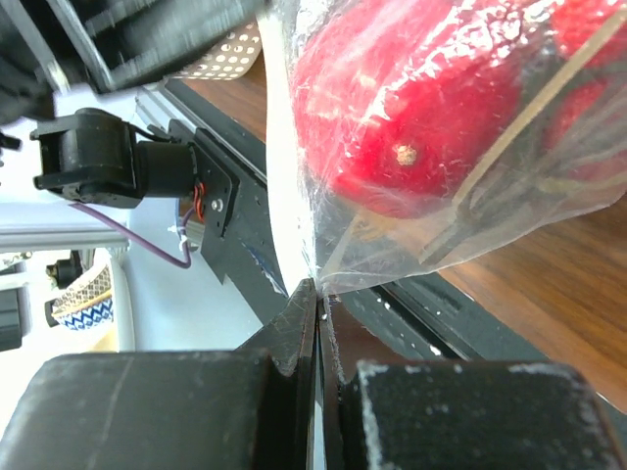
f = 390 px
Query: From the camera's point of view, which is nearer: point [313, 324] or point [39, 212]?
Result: point [313, 324]
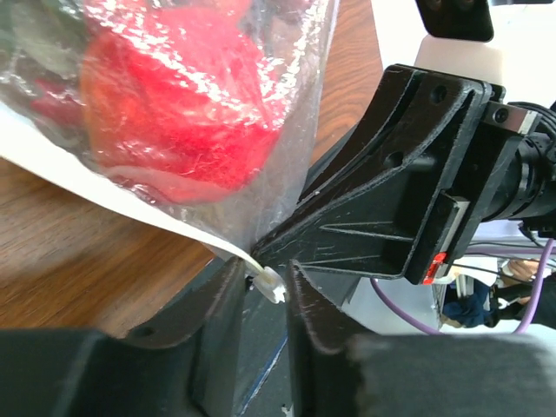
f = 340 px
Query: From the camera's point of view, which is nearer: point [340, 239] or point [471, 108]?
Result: point [471, 108]
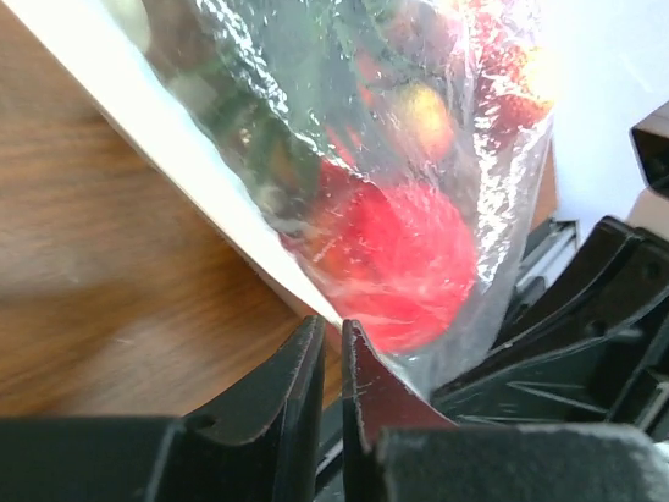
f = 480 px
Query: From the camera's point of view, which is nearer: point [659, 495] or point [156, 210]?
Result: point [659, 495]
